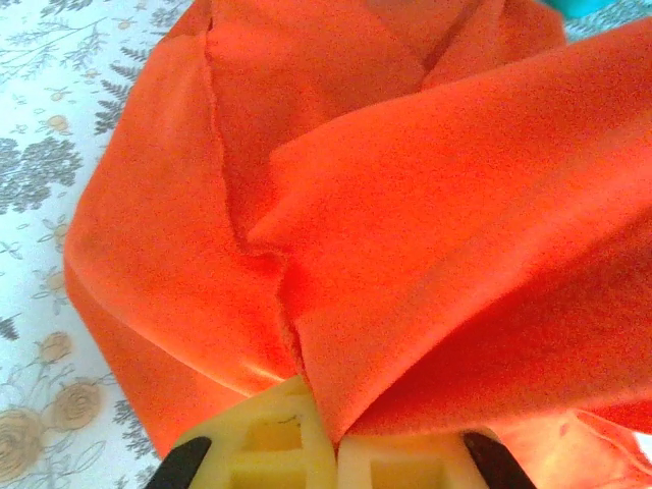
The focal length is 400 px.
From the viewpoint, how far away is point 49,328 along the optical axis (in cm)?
25.2

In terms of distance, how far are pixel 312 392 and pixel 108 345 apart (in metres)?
0.208

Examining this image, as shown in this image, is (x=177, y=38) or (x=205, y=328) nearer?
(x=205, y=328)

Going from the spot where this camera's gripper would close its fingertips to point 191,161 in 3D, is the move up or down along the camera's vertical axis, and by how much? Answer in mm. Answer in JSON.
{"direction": "up", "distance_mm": 84}

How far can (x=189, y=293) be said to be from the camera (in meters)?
0.199

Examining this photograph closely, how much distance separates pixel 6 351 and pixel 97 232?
0.105 meters

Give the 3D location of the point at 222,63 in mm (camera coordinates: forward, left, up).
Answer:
(261, 71, 120)

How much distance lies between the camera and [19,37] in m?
0.337

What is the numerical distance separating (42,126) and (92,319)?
0.172m

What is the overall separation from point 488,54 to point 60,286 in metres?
0.336

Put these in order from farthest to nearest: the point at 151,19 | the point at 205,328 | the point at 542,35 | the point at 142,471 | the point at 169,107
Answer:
the point at 151,19 → the point at 542,35 → the point at 169,107 → the point at 142,471 → the point at 205,328

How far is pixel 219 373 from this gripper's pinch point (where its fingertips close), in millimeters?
115

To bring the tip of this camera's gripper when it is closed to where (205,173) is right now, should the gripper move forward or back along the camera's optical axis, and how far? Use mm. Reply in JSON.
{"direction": "forward", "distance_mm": 137}

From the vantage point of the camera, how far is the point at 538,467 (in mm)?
229

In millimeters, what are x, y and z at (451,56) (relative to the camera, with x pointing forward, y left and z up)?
(279, -87, 134)

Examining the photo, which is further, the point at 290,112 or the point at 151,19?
the point at 151,19

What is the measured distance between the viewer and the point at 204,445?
6.2 cm

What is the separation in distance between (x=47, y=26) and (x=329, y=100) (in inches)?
10.85

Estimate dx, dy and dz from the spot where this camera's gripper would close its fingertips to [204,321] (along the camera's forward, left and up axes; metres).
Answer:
(0.100, 0.063, -0.003)

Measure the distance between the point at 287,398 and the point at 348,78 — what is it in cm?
24.0

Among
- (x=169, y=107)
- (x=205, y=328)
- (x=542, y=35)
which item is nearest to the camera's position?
(x=205, y=328)

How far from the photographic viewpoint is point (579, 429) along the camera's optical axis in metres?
0.239

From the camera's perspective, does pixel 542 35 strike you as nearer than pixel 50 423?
No

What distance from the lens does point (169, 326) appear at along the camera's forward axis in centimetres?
19.3

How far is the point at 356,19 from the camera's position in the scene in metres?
0.280

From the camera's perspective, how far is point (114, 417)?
0.236 meters

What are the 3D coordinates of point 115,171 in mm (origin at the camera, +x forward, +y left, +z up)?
(247, 134, 46)
